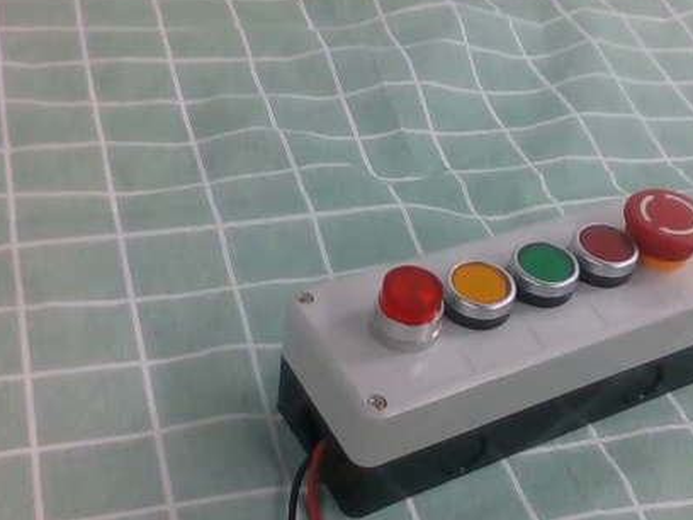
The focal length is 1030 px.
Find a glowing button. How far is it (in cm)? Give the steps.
Pixel: (479, 289)
Endpoints: (445, 295), (515, 295)
Size in the image = 515 - 445 = 70 px
Real size ≈ 2.8 cm
Distance from the camera = focal length × real size / size in the image = 1030 × 2.8 / 70 = 41.2 cm
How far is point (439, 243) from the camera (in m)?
0.528
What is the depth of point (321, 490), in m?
0.420
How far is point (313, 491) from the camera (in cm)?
41.4
